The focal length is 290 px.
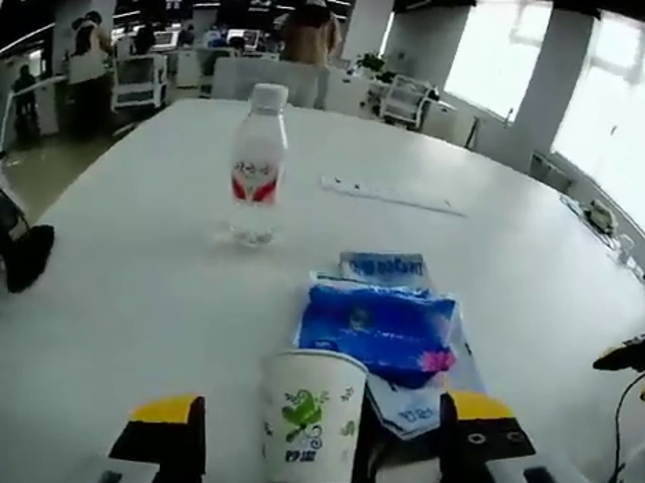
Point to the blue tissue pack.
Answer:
(381, 326)

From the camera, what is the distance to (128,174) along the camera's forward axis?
0.407m

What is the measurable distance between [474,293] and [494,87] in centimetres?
379.6

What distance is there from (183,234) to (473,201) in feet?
1.934

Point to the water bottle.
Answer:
[258,164]

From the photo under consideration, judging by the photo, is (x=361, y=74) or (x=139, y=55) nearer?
(x=139, y=55)

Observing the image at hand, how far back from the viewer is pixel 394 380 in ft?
0.654

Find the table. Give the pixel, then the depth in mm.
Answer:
(121, 315), 216 mm

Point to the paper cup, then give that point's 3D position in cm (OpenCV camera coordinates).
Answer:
(313, 416), at (-0.5, 9.5, 13.8)

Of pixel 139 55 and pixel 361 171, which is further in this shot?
pixel 139 55

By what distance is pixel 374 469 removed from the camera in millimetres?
156

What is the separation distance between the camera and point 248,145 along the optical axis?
25.1cm

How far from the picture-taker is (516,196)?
2.549 feet

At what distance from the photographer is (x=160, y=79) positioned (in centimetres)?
205.1

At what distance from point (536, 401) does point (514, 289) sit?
0.192 metres

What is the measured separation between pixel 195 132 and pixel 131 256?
1.374 feet

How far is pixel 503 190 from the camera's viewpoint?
0.772 m

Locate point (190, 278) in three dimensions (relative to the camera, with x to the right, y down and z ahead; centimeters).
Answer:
(-13.2, 3.5, 27.1)

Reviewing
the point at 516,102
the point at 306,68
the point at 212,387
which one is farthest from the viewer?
the point at 516,102

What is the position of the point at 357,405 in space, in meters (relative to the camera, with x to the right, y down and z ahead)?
(0.022, 0.101, 0.159)

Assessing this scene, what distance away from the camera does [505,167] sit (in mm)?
1081
